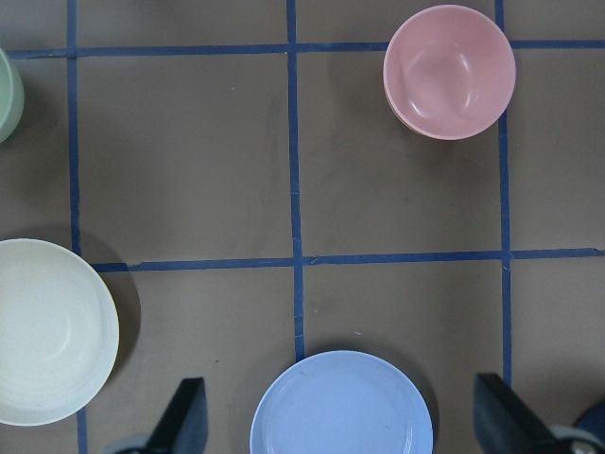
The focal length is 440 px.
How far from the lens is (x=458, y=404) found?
502 mm

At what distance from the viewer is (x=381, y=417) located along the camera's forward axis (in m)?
0.496

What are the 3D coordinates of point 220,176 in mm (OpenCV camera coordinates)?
(-98, -53, 490)

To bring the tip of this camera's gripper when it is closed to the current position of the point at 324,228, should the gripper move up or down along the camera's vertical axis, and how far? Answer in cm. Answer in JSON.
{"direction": "up", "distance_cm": 5.5}

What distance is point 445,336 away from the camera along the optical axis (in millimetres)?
499

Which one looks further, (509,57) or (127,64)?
(127,64)

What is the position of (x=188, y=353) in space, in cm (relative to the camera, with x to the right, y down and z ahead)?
(-13.4, 14.5, 49.0)

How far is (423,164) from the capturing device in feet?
1.626

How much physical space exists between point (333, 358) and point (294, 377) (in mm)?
48

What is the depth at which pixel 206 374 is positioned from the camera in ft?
1.613

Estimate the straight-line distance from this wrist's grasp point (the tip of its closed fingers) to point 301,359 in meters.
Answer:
0.349

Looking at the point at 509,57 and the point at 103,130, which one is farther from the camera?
the point at 103,130

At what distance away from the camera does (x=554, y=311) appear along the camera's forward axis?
50.2 centimetres

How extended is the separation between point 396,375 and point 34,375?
1.312 feet

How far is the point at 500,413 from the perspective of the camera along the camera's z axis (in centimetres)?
12.7

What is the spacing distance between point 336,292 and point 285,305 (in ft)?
0.196

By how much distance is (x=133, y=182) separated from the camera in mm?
487

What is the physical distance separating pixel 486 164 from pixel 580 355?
9.76 inches

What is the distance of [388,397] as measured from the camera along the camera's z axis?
1.625ft

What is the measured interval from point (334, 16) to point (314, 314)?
0.337 meters

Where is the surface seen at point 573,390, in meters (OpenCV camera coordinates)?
(0.308, 0.193, 0.505)

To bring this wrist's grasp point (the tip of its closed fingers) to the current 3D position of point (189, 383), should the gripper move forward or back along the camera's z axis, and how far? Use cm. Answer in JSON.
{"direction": "back", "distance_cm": 2.0}

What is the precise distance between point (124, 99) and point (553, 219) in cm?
50.5

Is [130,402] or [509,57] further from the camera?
[130,402]

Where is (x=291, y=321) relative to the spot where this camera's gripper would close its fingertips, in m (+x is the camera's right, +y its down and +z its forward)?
(-0.030, 0.050, 0.334)
